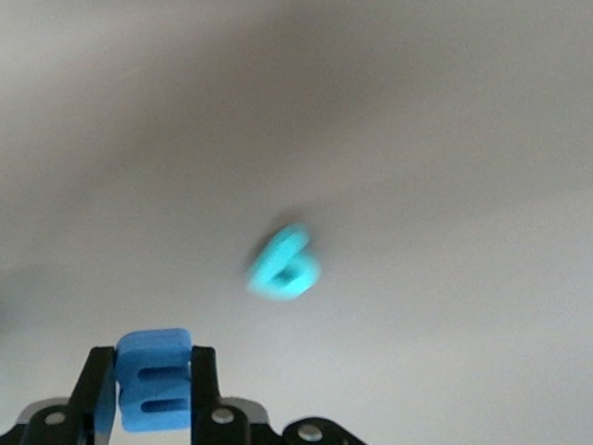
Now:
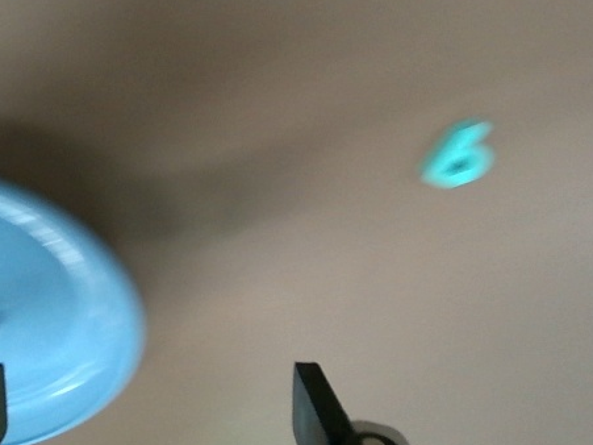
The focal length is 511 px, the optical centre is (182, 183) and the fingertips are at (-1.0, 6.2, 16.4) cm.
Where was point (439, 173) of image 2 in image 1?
[266, 282]
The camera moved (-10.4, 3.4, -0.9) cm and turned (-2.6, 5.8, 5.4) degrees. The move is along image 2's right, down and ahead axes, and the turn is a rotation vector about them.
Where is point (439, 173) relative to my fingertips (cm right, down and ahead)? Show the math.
Match in image 1: (266, 282)
Lens distortion: small
With the camera's turn undone = (266, 282) rotated by (2.6, -5.8, -5.4) degrees = (221, 251)
Parallax in x = 221 - 439 = -218 px
Pixels from centre = 221 - 182 = 39 px
Depth = (focal length * move right - pixels from centre * move ahead) / parallax = (511 * (-10.4) - 39 * (-0.9)) / (-218) = (-5314.4 - (-35.1)) / (-218) = -5279.3 / (-218) = 24.2 cm
Right of the camera = (x - centre x) * depth / focal length = (439 - 182) * 24.2 / 511 = 12.2 cm
Down from the camera = (y - centre y) * depth / focal length = (173 - 183) * 24.2 / 511 = -0.5 cm
Offset = (right, down, depth) - fingertips = (12.2, -0.5, 24.2) - (-1.0, 6.2, 16.4) = (13.2, -6.7, 7.8) cm
Is that point where the fingertips would close? no
